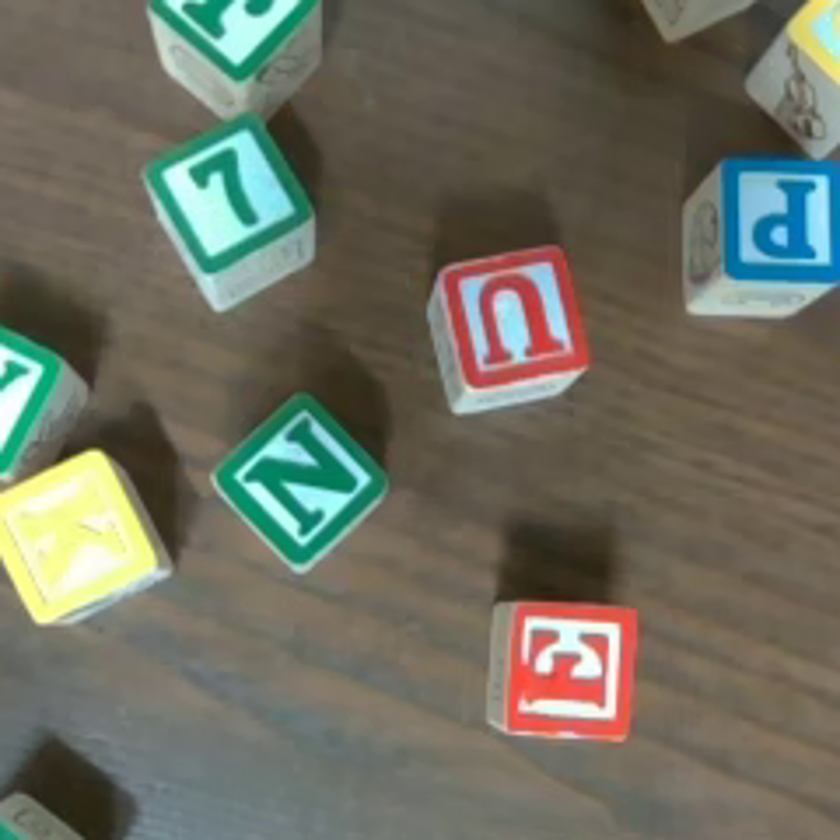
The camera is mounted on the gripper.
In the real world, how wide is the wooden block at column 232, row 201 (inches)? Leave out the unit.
1.2
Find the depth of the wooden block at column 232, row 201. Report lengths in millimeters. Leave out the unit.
258
